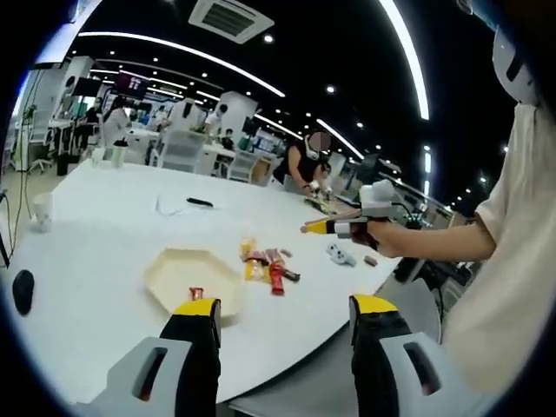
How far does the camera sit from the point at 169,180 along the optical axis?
0.887 m

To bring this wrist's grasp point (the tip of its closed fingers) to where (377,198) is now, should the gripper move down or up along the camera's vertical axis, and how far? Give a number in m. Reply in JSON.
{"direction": "up", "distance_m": 0.077}

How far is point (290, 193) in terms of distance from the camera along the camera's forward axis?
1.850 meters

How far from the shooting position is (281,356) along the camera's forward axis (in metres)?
0.266

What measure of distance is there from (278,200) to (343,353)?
123.6 cm

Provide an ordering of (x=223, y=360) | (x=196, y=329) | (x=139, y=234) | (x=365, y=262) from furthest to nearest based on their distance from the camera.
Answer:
(x=365, y=262) → (x=139, y=234) → (x=223, y=360) → (x=196, y=329)

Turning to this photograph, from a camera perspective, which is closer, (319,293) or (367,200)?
(367,200)

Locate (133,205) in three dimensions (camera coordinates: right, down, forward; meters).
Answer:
(-0.527, -0.027, 0.501)

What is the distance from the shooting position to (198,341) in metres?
0.060

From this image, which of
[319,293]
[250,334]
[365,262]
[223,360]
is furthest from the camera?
[365,262]

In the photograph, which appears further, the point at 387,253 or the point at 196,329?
the point at 387,253

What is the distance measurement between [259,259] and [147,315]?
1.172ft

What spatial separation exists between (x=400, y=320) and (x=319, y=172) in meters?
1.894

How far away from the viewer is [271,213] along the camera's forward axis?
3.491ft

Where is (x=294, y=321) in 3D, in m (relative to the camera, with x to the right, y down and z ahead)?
(0.031, 0.248, 0.371)

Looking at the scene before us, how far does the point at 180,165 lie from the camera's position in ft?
5.713

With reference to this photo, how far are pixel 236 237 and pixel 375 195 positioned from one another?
1.589 ft

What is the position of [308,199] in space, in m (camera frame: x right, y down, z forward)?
(0.287, -0.142, 1.905)

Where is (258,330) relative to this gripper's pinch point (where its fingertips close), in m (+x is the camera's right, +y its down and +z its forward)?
(-0.043, 0.183, 0.186)

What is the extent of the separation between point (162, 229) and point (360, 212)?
532mm

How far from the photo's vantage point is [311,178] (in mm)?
1861

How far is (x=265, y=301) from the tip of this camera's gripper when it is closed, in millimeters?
321

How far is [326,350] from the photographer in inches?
12.16

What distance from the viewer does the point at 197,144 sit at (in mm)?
1767

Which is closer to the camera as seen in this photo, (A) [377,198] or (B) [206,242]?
(A) [377,198]

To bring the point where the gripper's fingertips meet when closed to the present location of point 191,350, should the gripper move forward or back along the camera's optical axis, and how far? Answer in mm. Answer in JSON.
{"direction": "back", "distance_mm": 71}

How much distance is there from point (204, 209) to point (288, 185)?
3.972ft
